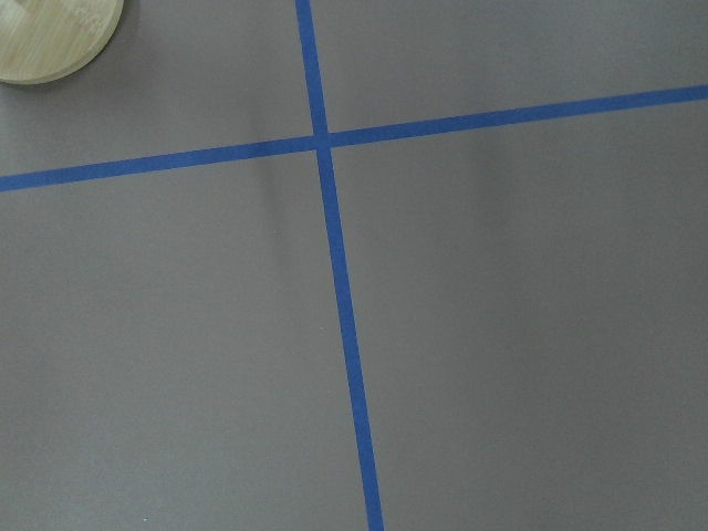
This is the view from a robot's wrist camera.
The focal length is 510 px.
1. depth from camera for the spot at 668,326
Tell me briefly.
Maybe 34.9 centimetres.
2. What's the distance from my viewpoint to the spot at 108,318? Tell me briefly.
It's roughly 33.9 centimetres from the lens.
3. What distance separates the spot at 31,227 from the camera? Tell me briefly.
33.8 centimetres from the camera.
4. Checking: how far is the spot at 703,477 from my camera right now? Tell me briefly.
Its depth is about 35.0 centimetres.
5. I'm wondering how far the spot at 108,318 is from the spot at 31,227. Tell me briefly.
Somewhere around 7.8 centimetres.
6. For this image, is the spot at 284,505 less than 60 centimetres away from the camera?
Yes.
7. depth from camera for the spot at 498,112
Tell me briefly.
Depth: 34.7 centimetres.
8. From this vantage point, how far off is the spot at 28,188? Tell me briefly.
Roughly 33.8 centimetres.
